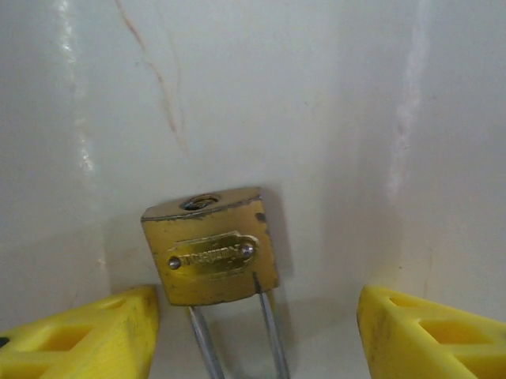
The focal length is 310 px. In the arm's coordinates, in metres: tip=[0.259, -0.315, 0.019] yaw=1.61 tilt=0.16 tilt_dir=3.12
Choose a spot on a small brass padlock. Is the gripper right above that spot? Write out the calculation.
Small brass padlock: at (212, 247)
Spot straight below the gripper: (258, 304)
Gap right in the image ≈ -0.010 m
Gap up in the image ≈ 0.025 m
Image right, in the arm's axes = (cos(yaw), sin(yaw)) = (cos(1.61), sin(1.61)) = (-0.039, 0.999)
Image up, in the arm's axes = (-sin(yaw), cos(yaw)) = (-0.999, -0.039)
Move = gap right × image right + gap up × image up = -0.010 × (-0.039, 0.999) + 0.025 × (-0.999, -0.039) = (-0.025, -0.011) m
Goal = tip + move = (0.259, -0.315) + (-0.025, -0.011) = (0.234, -0.326) m
Length of the move = √((-0.025)² + (-0.011)²) = 0.027 m
Lined up (within 0.02 m)? 0.027 ≥ 0.02, so no
